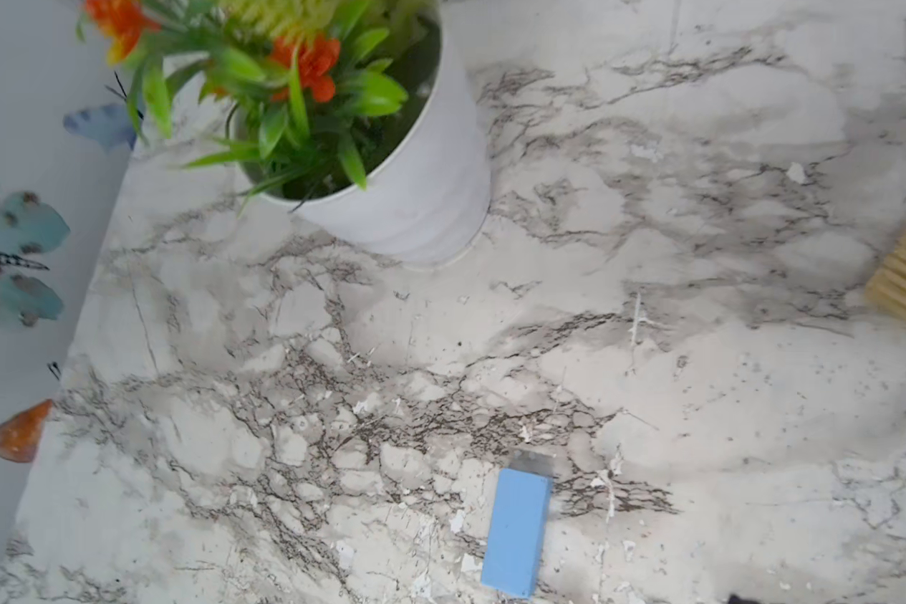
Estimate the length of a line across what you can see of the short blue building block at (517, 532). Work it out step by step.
Physical size ~ 3.0 cm
Edges: (490, 528), (543, 537)
Size in pixels = sqrt((543 - 490)**2 + (537 - 528)**2) = 54 px
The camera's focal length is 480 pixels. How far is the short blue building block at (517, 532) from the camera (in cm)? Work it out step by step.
Distance from the camera = focal length * physical size / size in pixels = 480 * 3.0 / 54 = 26.7 cm
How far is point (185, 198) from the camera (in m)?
0.44
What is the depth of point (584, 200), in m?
0.31
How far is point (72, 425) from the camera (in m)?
0.42
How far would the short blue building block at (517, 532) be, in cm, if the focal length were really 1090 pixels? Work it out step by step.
Distance from the camera = focal length * physical size / size in pixels = 1090 * 3.0 / 54 = 60.6 cm
